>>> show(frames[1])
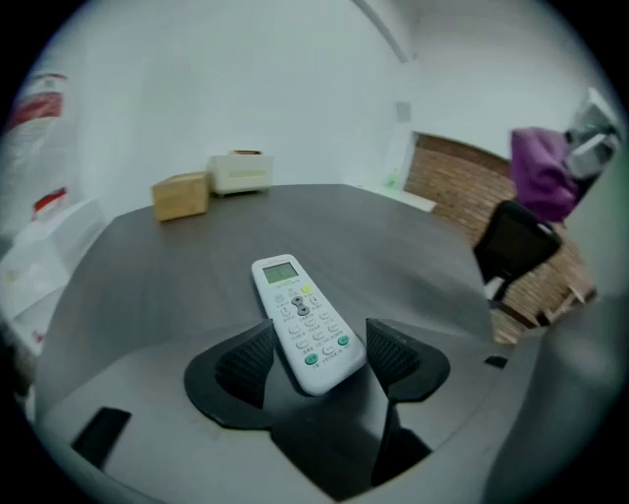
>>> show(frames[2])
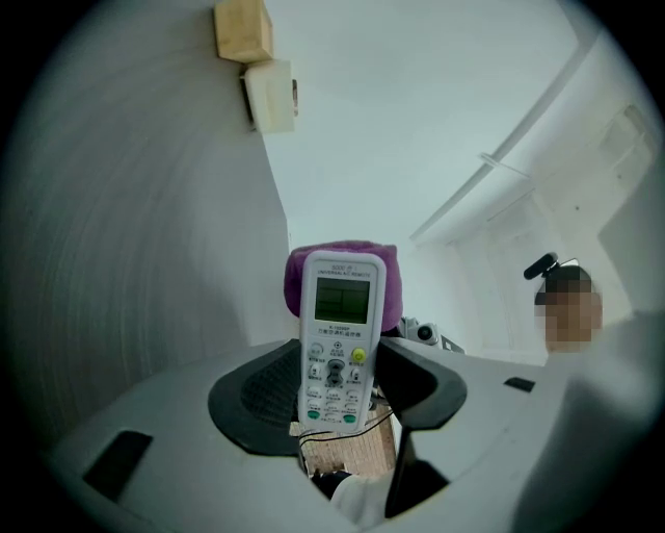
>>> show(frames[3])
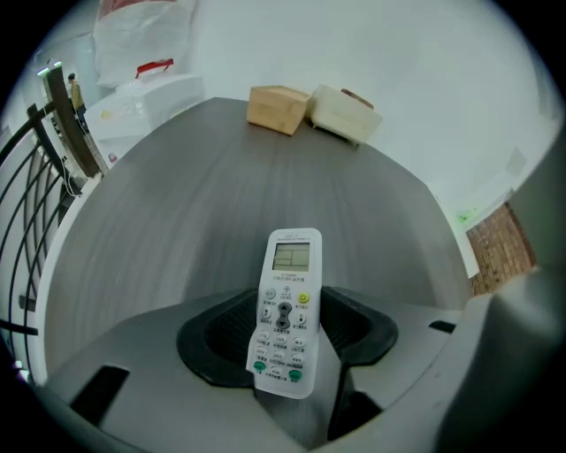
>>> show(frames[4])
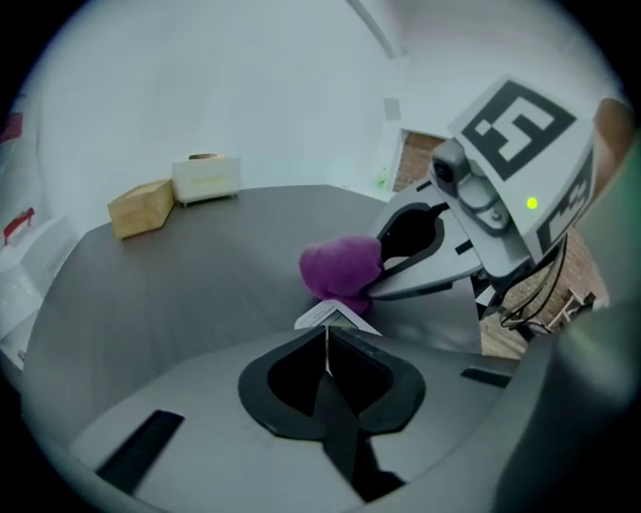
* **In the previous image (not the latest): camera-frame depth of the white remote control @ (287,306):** 3.4 inches
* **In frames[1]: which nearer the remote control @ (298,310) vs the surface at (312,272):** the remote control @ (298,310)
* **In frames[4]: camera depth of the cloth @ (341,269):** 4.4 inches
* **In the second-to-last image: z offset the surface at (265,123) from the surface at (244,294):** 7.0 inches
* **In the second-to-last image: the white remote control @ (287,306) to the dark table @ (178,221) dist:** 5.2 inches
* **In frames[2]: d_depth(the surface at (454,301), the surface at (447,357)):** 74.2 inches
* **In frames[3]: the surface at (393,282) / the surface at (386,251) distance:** 1.9 inches
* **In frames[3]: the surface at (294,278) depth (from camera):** 3.8 inches
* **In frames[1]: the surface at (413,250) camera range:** 10.4 inches
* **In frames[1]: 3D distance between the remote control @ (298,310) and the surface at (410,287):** 6.1 inches
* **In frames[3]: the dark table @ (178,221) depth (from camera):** 4.6 inches
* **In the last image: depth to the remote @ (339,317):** 5.0 inches
